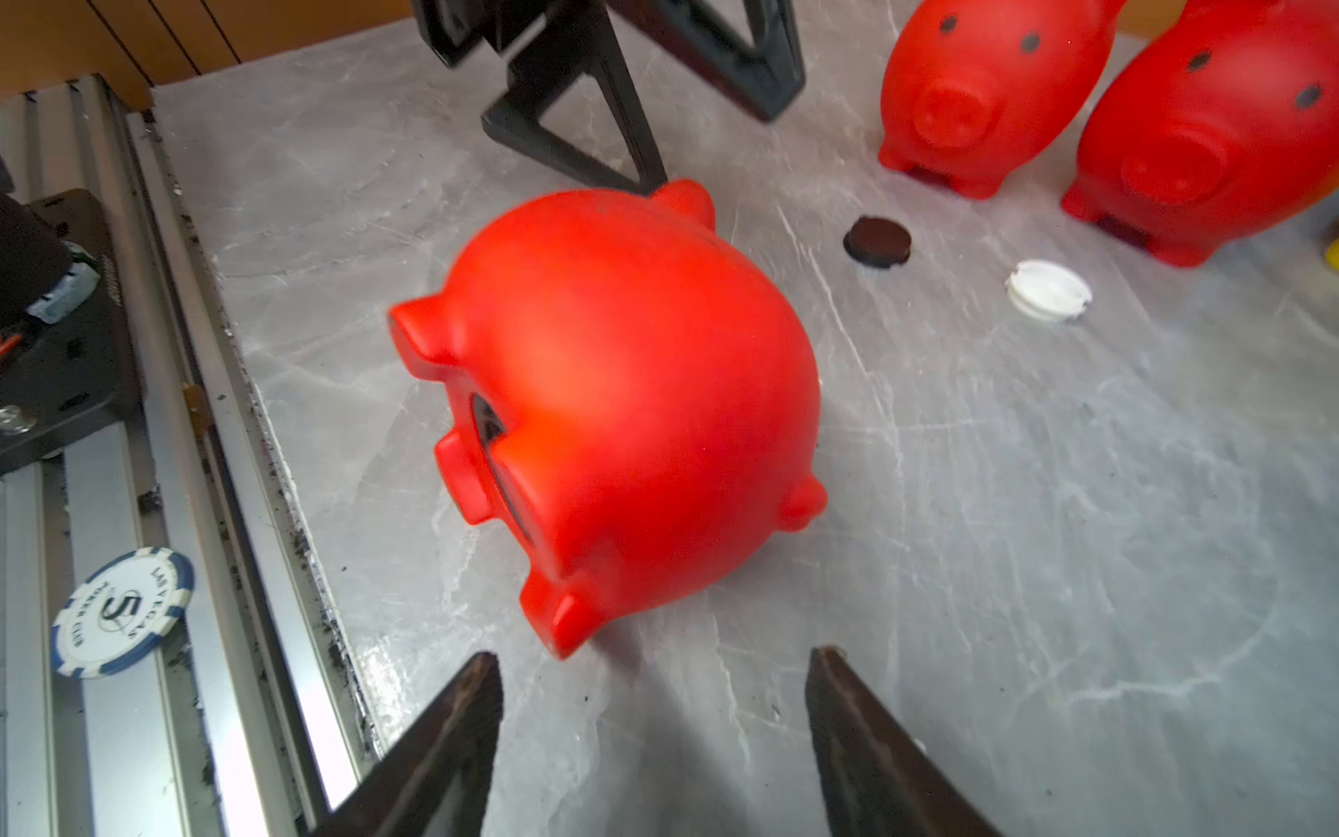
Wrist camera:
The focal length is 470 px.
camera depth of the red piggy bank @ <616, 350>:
9 centimeters.
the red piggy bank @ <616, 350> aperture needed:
11 centimeters.
